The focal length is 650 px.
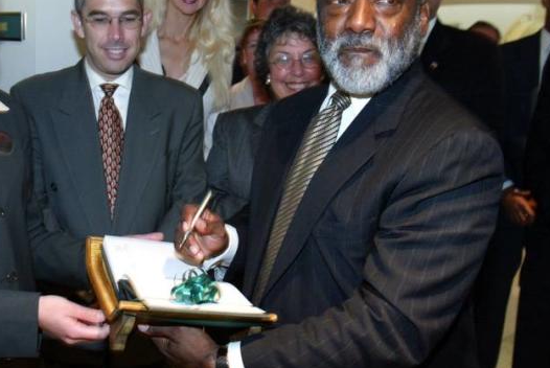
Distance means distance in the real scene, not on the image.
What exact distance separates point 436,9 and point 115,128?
125 centimetres

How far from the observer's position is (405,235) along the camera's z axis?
4.09 feet

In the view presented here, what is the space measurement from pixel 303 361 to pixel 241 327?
136 millimetres

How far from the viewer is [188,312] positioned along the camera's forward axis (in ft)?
3.68

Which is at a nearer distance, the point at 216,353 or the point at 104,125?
the point at 216,353

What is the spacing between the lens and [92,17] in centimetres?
219

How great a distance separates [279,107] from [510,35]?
46.1 ft

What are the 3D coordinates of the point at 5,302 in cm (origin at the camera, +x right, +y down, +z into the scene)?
(-56, 25, 131)

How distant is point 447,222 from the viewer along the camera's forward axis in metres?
1.26

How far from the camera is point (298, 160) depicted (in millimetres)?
1511

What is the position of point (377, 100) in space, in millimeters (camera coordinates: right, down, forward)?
(217, -178, 1412)

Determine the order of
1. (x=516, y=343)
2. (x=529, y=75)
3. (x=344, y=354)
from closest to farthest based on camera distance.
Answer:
(x=344, y=354), (x=516, y=343), (x=529, y=75)

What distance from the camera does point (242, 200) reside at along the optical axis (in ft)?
5.90

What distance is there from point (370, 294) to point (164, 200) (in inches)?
45.9

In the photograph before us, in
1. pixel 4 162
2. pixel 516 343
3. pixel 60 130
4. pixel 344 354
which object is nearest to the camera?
pixel 344 354

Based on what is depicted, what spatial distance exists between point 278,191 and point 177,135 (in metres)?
0.88

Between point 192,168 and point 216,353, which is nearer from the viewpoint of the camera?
point 216,353

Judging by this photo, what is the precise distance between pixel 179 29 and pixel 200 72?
0.22 m

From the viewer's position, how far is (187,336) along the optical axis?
136 cm

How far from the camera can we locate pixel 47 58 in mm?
2776

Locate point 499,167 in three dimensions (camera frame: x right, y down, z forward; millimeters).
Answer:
(427, -32, 1293)

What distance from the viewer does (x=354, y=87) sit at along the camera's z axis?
140 centimetres

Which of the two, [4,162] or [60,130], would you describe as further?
[60,130]
